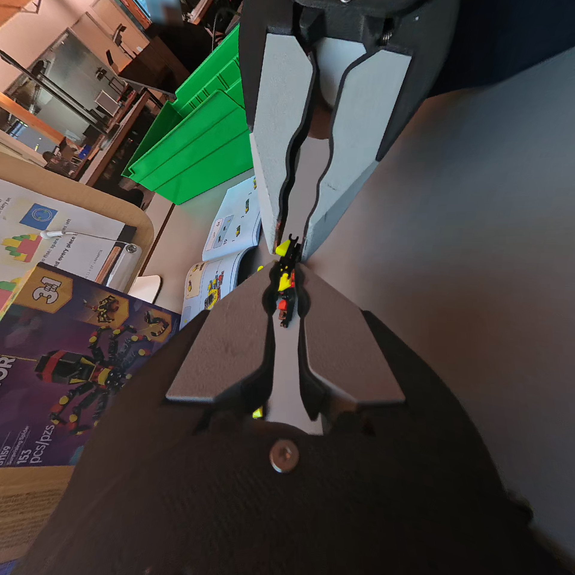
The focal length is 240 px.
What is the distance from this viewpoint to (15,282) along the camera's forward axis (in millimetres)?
262

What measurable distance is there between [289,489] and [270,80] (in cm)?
15.2

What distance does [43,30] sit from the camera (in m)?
4.66

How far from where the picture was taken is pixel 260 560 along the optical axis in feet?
0.12

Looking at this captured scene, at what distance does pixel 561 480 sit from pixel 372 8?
20.0 centimetres

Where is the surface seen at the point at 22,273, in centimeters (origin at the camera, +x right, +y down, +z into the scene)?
(-29.3, -1.5, 26.6)

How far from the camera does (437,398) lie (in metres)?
0.06

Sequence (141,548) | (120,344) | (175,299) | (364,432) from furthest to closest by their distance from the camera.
(175,299) > (120,344) > (364,432) > (141,548)

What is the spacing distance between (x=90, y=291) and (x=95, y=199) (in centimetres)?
17.4

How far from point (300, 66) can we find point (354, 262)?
12.3 cm

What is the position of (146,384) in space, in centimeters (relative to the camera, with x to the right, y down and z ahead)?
(-4.0, 2.7, 6.8)

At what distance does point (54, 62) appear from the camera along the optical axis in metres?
4.67

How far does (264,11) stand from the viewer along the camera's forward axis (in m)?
0.11

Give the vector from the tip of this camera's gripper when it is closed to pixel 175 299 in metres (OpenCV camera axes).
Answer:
(-0.156, 0.032, 0.182)

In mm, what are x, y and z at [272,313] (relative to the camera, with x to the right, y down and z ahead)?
(-7, 12, 113)

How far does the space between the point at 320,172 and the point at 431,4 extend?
0.17 metres

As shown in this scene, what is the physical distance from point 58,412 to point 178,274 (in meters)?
0.21

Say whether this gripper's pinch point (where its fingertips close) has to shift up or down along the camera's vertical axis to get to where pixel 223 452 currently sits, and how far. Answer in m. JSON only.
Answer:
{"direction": "down", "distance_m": 0.049}

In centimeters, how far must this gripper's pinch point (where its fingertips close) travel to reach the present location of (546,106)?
19.4

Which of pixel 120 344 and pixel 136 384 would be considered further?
pixel 120 344

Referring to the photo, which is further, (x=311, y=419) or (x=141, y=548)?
(x=311, y=419)

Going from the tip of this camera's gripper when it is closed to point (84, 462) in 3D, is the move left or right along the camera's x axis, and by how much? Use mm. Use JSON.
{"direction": "left", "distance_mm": 44}

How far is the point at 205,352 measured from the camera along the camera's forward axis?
78mm

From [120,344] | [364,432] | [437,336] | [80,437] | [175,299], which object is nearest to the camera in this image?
[364,432]

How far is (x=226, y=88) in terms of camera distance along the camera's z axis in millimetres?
449

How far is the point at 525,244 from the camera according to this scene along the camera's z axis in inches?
5.12

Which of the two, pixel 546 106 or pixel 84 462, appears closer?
pixel 84 462
